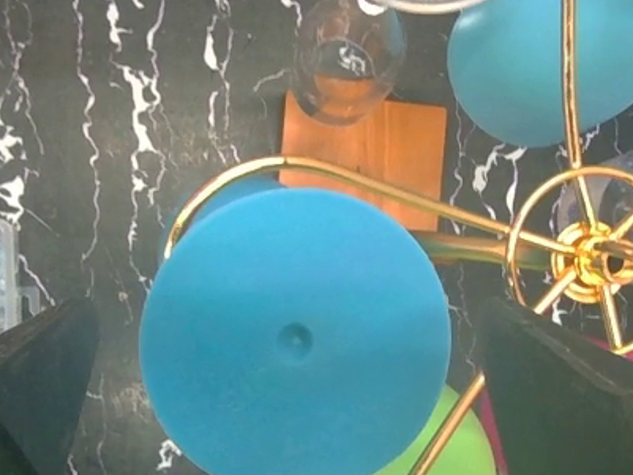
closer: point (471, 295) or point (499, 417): Point (499, 417).
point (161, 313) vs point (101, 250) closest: Point (161, 313).
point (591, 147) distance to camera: 54.8 centimeters.
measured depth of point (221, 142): 50.1 centimeters.
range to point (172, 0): 49.4 centimeters.
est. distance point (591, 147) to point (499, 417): 46.2 centimeters.
